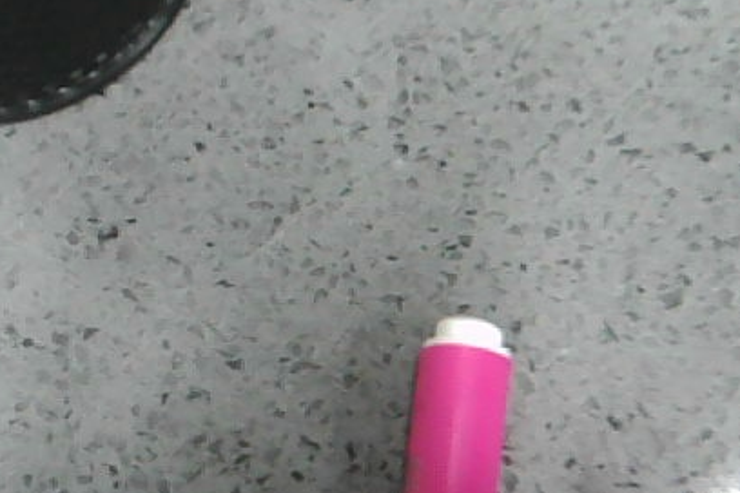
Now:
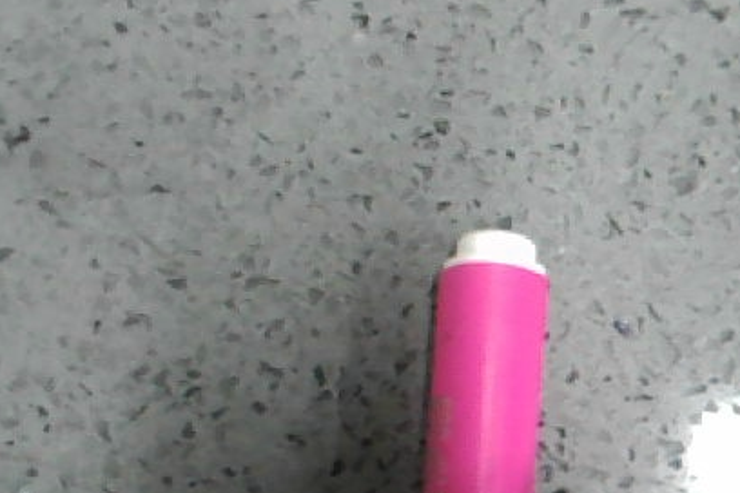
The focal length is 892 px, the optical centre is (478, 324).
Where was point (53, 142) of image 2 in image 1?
[138, 240]
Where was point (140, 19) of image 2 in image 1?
[217, 139]
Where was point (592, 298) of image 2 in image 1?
[589, 394]
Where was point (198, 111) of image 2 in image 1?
[261, 219]
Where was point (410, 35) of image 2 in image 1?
[442, 163]
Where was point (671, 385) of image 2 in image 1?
[657, 475]
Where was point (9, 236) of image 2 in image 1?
[96, 318]
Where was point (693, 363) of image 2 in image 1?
[676, 457]
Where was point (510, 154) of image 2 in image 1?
[523, 267]
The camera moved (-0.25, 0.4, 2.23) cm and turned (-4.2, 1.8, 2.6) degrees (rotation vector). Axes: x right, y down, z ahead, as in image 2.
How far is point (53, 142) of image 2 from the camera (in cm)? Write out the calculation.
Match in image 1: (138, 240)
Lens distortion: small
Corrected for the turn = (138, 240) rotated by (4.2, -1.8, -2.6) degrees = (97, 189)
Disparity in y = 189 - 142 = 47 px
Pixels from centre = 189 - 324 = -135 px
Depth = (focal length * move down - pixels from centre * move ahead) / disparity = (892 * 0.4 - (-135) * 2.23) / 47 = (356.8 - (-301.05)) / 47 = 657.85 / 47 = 14.0 cm
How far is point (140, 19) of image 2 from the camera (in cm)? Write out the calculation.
Match in image 1: (217, 139)
Lens distortion: small
Corrected for the turn = (217, 139) rotated by (4.2, -1.8, -2.6) degrees = (171, 81)
Disparity in y = 81 - 19 = 62 px
Pixels from centre = 81 - 324 = -243 px
Depth = (focal length * move down - pixels from centre * move ahead) / disparity = (892 * 0.4 - (-243) * 2.23) / 62 = (356.8 - (-541.89)) / 62 = 898.69 / 62 = 14.5 cm
